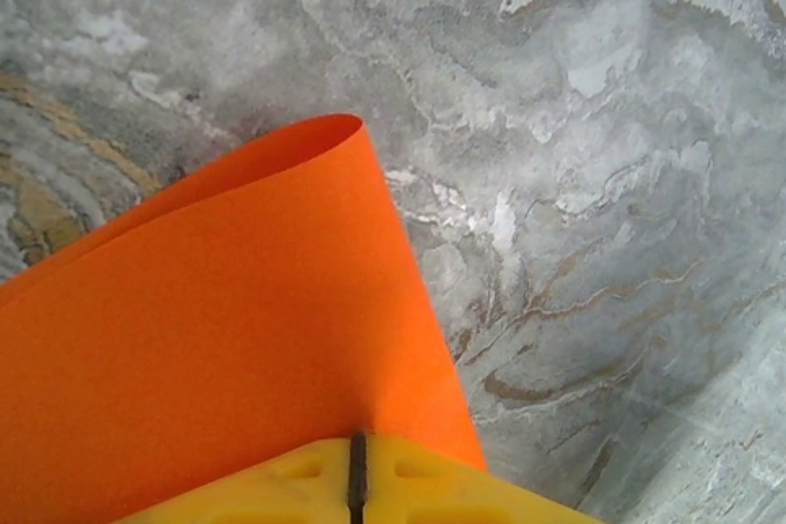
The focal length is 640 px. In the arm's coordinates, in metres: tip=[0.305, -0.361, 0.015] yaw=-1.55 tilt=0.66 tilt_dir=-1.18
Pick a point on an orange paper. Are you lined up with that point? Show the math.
Orange paper: pixel (246, 319)
Going straight down, the gripper lands at: (348, 466)
Gap right in the picture: about -0.017 m
Gap up in the picture: about 0.028 m
Picture right, in the arm's axes = (cos(yaw), sin(yaw)) = (cos(-1.55), sin(-1.55)) = (0.021, -1.000)
Picture up, in the arm's axes = (-sin(yaw), cos(yaw)) = (1.000, 0.021)
Move = gap right * picture right + gap up * picture up = -0.017 * (0.021, -1.000) + 0.028 * (1.000, 0.021) = (0.028, 0.018) m
New position = tip + move = (0.305, -0.361) + (0.028, 0.018) = (0.333, -0.343) m
Distance to move = sqrt(0.028^2 + 0.018^2) = 0.033 m
Lined up (within 0.02 m)? 0.033 >= 0.02, so no
